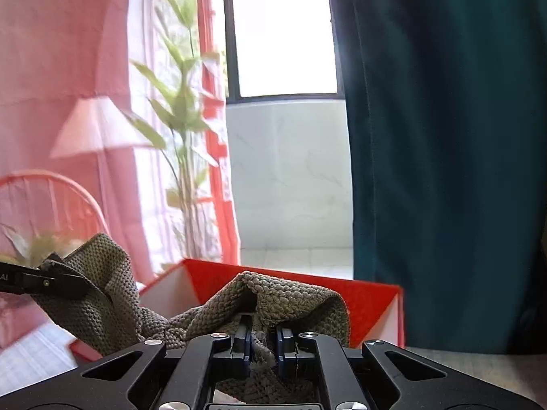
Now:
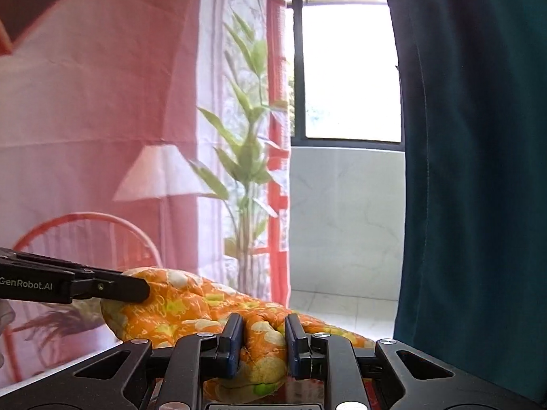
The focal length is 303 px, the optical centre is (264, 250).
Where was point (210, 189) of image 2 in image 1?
[147, 139]
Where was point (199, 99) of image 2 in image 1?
[130, 52]
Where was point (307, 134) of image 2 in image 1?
[242, 94]
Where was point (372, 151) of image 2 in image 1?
[309, 102]
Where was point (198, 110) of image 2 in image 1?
[130, 62]
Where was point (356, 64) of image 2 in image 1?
[288, 21]
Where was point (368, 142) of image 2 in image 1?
[304, 95]
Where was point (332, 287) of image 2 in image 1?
[282, 241]
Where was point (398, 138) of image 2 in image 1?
[334, 89]
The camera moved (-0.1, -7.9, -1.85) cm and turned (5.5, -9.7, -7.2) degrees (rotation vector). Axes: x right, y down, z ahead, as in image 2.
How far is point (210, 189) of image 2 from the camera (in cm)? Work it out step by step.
Same point in image 1: (147, 139)
Lens distortion: too large to triangulate
Depth ≈ 77.0 cm
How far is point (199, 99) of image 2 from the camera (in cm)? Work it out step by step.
Same point in image 1: (130, 52)
Lens distortion: too large to triangulate
Depth ≈ 67.8 cm
